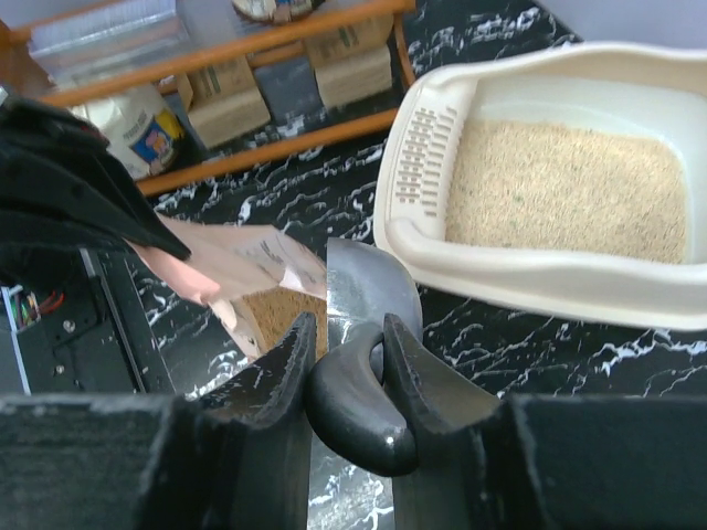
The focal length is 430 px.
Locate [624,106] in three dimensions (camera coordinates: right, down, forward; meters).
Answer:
(0.311, -0.191, 0.499)

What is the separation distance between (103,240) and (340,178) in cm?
37.4

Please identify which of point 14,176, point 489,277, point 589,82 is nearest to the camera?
point 14,176

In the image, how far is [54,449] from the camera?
3.1 centimetres

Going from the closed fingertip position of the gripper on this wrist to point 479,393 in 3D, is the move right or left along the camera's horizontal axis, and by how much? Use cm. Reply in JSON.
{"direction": "right", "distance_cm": 2.5}

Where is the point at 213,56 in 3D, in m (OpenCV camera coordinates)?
(-0.158, -0.234, 0.472)

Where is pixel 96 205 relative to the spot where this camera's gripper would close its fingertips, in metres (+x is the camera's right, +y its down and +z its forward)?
(-0.136, -0.053, 0.078)

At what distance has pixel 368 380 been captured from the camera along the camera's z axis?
0.101 meters

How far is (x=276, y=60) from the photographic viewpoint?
64.3 centimetres

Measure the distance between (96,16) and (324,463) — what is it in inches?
21.44

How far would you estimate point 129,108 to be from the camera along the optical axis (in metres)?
0.502

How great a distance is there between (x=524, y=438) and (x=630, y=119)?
1.975 feet

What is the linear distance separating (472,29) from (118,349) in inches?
26.04

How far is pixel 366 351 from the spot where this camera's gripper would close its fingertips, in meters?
0.032

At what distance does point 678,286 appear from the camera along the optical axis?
13.43 inches

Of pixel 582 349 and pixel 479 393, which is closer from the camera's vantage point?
pixel 479 393

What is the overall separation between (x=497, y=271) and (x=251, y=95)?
1.276ft

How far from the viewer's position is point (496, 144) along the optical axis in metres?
0.549

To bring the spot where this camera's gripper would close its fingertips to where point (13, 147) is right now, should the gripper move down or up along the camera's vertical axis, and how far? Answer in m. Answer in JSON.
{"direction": "up", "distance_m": 0.072}

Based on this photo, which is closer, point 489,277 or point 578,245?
point 489,277

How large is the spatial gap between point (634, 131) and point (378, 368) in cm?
55.2

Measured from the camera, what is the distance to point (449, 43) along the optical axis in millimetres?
634

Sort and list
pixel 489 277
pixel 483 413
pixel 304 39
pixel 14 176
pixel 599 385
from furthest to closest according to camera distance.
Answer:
pixel 304 39
pixel 599 385
pixel 489 277
pixel 14 176
pixel 483 413

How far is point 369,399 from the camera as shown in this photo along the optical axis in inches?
3.64

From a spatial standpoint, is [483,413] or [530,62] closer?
[483,413]

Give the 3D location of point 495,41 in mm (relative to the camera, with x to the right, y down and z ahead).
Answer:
(200, -332, 623)

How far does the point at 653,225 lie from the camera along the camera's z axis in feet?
1.586
